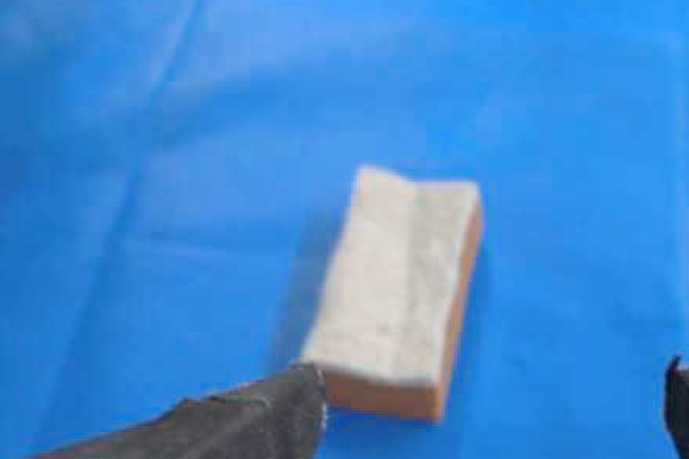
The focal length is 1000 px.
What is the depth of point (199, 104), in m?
0.489
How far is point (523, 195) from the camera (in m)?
0.462
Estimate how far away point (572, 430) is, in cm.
38.7
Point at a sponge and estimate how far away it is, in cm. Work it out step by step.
Position in the image: (392, 295)
Endpoints: (325, 278), (464, 307)
Size in pixels = sqrt((464 - 325)^2 + (307 - 278)^2) = 142 px
Actual size: about 5.7 cm
Distance = focal length * actual size / size in pixels = 1000 * 5.7 / 142 = 40.1 cm
